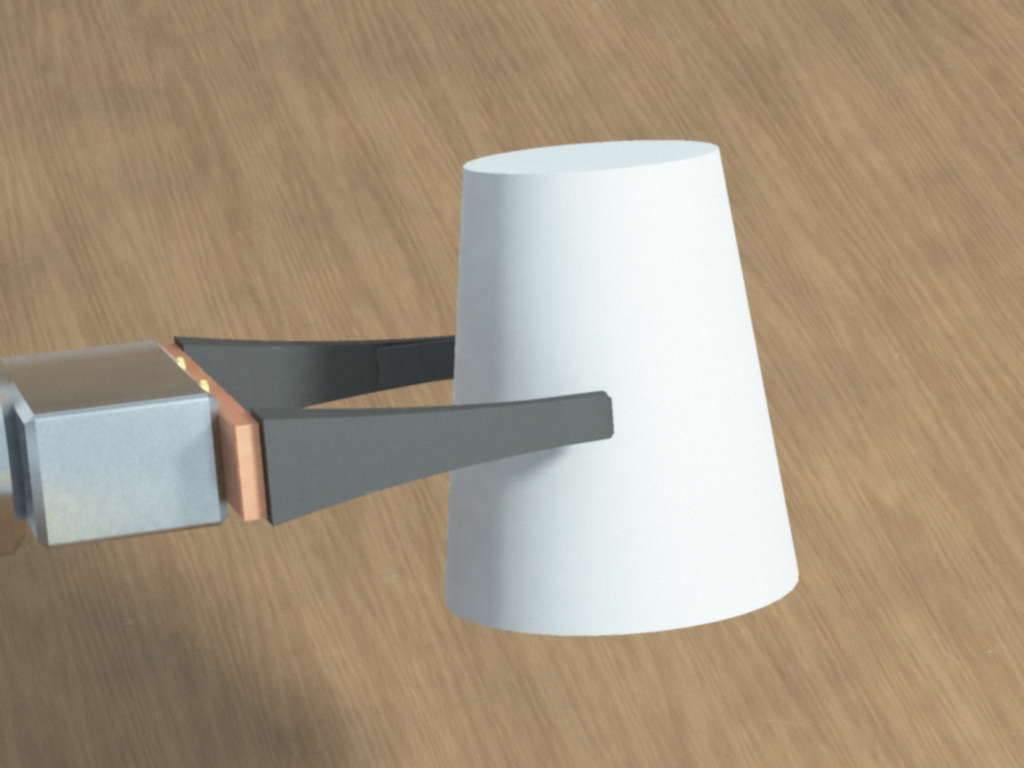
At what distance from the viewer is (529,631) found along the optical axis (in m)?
0.650

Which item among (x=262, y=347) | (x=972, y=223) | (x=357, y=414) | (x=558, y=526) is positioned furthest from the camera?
(x=972, y=223)

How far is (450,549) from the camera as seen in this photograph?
67.6 cm

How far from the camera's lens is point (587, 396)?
0.624 m

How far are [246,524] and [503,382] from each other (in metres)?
0.293

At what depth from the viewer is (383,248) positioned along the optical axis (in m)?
1.029

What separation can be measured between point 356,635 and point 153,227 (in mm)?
223

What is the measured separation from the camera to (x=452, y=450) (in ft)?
2.013

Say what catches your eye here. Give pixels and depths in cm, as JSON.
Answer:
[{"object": "cup", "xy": [675, 371], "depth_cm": 64.3}]

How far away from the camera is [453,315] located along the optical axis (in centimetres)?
100.1

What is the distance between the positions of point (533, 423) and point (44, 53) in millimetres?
556

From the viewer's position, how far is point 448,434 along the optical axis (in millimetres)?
612

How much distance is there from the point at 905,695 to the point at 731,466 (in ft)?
0.786

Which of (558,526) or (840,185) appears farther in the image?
(840,185)

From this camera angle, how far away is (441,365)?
2.332 ft

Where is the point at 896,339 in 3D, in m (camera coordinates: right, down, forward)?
(0.137, -0.016, 0.988)

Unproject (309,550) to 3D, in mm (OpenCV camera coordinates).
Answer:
(-67, 55, 916)

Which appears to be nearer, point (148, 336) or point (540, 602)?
point (540, 602)
